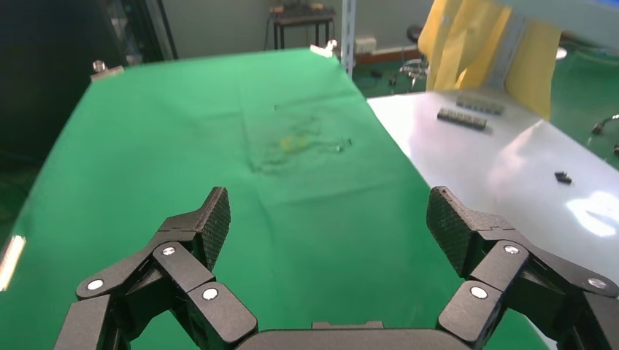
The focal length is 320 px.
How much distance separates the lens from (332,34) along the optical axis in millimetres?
2353

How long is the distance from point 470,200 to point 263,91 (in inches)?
18.51

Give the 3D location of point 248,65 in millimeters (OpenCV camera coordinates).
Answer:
(-155, -278, 785)

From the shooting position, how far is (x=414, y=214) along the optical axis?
0.441 meters

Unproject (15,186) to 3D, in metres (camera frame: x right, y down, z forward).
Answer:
(-1.595, 0.043, 1.701)

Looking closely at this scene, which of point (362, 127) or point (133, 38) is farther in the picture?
point (133, 38)

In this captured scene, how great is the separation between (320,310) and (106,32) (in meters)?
1.673

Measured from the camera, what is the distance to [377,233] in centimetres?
41.5

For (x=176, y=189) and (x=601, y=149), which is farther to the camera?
(x=601, y=149)

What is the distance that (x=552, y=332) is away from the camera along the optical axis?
95 millimetres

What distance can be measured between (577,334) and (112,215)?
497 mm

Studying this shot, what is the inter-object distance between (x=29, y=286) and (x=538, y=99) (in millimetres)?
1063

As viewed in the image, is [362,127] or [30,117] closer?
[362,127]

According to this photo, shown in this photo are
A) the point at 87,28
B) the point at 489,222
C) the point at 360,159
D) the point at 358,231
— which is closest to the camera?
the point at 489,222

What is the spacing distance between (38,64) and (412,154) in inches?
68.39

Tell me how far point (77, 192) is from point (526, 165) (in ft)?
2.681

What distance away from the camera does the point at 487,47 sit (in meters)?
0.865

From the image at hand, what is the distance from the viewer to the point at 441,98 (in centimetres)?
85.7

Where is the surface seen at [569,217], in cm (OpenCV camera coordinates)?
(45.1, 6.9, 55.1)

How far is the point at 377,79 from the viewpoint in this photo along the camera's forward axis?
238.2 centimetres

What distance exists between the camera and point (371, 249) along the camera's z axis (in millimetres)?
397

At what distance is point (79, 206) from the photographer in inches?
17.76

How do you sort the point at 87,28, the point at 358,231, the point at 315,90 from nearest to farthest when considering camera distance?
the point at 358,231, the point at 315,90, the point at 87,28
